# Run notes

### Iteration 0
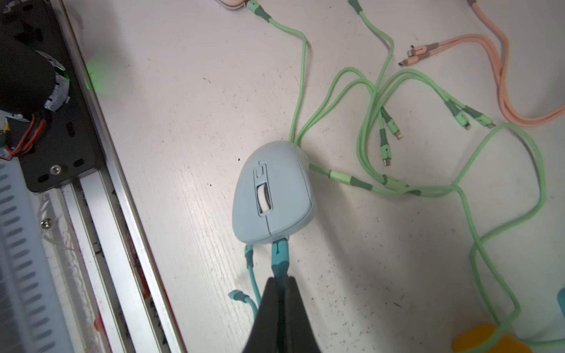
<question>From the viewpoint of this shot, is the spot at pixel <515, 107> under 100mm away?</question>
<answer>No.</answer>
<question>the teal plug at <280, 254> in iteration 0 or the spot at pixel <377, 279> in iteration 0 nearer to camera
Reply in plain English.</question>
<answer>It's the teal plug at <280, 254> in iteration 0.</answer>

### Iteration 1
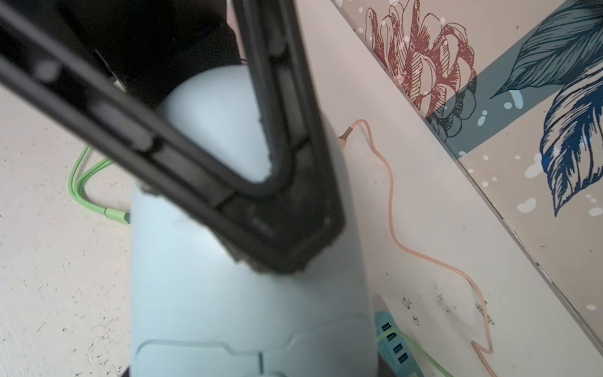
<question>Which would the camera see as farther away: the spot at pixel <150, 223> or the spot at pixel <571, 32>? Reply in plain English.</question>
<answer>I'd go with the spot at pixel <571, 32>.</answer>
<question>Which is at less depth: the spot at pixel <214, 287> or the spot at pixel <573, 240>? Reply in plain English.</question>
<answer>Pretty sure it's the spot at pixel <214, 287>.</answer>

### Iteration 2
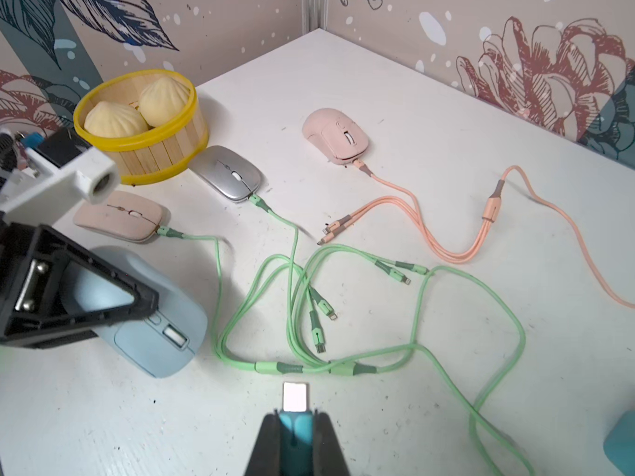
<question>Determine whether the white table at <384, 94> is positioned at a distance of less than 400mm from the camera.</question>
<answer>No.</answer>
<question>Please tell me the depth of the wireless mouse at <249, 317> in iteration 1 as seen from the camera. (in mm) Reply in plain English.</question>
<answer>Close to 59mm.</answer>
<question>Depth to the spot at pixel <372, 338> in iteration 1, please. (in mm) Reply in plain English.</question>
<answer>74mm.</answer>

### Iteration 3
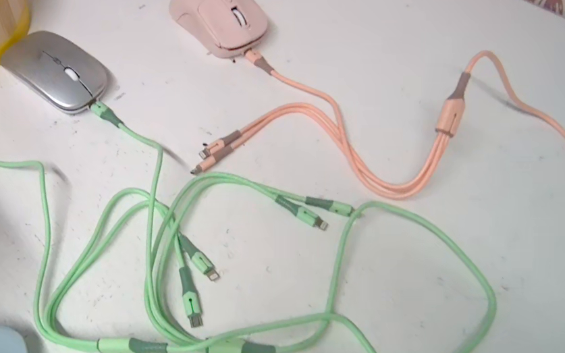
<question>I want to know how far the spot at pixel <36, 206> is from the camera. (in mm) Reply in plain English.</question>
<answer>Roughly 306mm from the viewpoint.</answer>
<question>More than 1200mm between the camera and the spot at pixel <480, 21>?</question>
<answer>No.</answer>
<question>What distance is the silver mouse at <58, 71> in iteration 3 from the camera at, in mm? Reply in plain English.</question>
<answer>Estimated at 364mm.</answer>
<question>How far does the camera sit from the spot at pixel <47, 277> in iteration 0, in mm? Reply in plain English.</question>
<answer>Somewhere near 194mm.</answer>
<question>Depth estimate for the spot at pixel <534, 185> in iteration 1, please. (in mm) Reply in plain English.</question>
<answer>It's roughly 548mm from the lens.</answer>
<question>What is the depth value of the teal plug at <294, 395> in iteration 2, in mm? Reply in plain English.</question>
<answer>Estimated at 89mm.</answer>
